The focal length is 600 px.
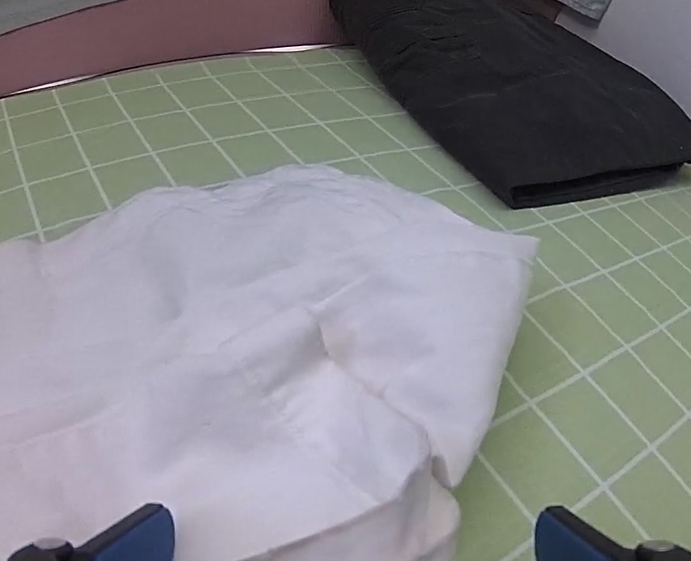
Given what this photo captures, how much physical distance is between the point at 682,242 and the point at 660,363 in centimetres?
14.3

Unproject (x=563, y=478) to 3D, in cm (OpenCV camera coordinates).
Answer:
(8.5, 7.5, 21.4)

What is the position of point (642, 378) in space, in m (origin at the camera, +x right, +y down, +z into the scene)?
(0.144, 0.044, 0.264)

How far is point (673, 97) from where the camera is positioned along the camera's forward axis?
52.0 centimetres

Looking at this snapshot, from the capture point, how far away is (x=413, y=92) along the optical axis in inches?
16.29

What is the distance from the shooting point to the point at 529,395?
0.244m

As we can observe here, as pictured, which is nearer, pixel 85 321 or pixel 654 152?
pixel 85 321

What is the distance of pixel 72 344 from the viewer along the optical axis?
0.665ft

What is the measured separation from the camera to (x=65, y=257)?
24.4 centimetres

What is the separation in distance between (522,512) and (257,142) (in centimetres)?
26.1

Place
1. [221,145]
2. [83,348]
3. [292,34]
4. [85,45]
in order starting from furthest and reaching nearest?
[292,34] > [85,45] > [221,145] > [83,348]

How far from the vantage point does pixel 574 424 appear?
0.235m

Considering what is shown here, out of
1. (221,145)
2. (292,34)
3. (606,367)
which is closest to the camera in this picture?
(606,367)

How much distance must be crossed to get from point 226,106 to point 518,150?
0.638 ft

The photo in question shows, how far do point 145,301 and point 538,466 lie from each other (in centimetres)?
16.3

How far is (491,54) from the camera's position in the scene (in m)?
0.435

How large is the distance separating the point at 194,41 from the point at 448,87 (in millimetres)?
206

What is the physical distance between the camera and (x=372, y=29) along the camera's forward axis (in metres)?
0.459

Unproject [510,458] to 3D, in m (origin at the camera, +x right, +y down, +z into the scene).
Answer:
(0.064, 0.067, 0.218)

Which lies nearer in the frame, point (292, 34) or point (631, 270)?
point (631, 270)

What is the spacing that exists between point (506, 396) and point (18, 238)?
0.240m

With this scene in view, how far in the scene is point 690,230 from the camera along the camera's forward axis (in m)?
0.393
